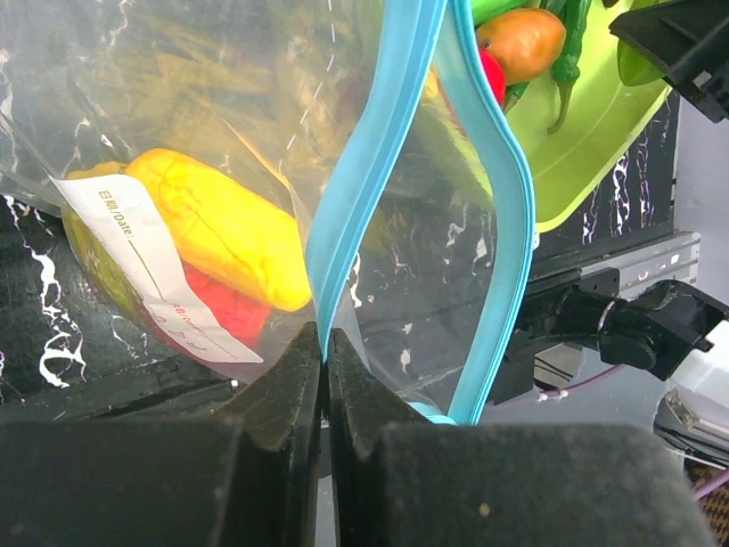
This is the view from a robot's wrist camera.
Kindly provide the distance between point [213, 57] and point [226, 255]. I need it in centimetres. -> The Euclidean distance from point [213, 57] to point [226, 255] measures 16.1 cm.
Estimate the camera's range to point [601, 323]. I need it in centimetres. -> The distance between the lens and point [601, 323] is 51.3 cm.
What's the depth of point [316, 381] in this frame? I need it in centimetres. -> Looking through the camera, point [316, 381] is about 10.7 cm away.
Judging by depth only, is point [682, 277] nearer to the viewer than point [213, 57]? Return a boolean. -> false
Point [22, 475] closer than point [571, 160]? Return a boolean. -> true
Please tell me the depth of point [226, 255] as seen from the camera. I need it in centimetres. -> From the viewpoint of this photo, point [226, 255] is 23.2 cm away.
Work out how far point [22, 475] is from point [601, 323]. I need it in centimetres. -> The direct distance between point [22, 475] and point [601, 323] works out to 55.1 cm.
